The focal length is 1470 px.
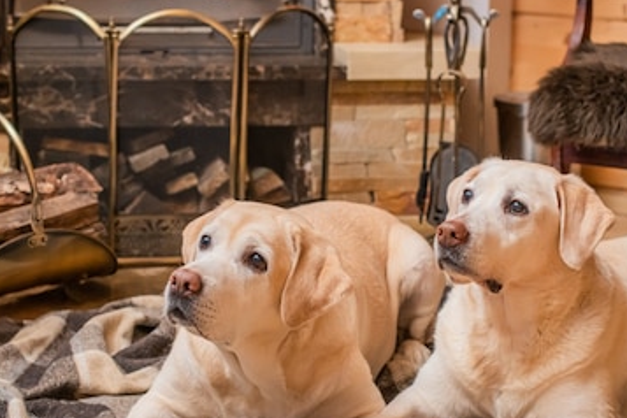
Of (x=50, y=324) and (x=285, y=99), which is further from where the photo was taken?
(x=285, y=99)

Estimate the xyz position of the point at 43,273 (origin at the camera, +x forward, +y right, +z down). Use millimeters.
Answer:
(3387, -619, 147)

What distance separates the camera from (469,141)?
4506mm

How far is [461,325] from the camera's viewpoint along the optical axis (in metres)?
2.57

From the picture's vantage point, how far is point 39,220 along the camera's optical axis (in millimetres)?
3367

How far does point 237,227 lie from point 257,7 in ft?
6.10

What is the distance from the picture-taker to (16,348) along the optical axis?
301cm

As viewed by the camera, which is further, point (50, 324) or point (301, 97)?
point (301, 97)

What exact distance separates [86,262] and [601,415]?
144 cm

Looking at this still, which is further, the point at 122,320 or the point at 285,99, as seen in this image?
the point at 285,99

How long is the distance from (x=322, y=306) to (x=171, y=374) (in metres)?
0.32

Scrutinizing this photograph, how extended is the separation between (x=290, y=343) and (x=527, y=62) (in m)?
2.44

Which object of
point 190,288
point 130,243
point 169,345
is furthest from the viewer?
point 130,243

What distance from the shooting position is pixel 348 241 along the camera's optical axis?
2.87m

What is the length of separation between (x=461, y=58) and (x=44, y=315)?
56.6 inches

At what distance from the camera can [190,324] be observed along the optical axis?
2.25 meters

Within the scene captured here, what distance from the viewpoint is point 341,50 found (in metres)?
4.19

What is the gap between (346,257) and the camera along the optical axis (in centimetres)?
278

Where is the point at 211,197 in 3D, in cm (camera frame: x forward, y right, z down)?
(376, -26, -3)

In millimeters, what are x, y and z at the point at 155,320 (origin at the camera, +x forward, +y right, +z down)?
(3190, -342, 241)

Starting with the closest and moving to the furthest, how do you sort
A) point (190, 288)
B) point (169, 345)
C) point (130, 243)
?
point (190, 288) → point (169, 345) → point (130, 243)

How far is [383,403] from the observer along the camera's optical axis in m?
2.59

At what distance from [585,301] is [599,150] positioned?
1.06m
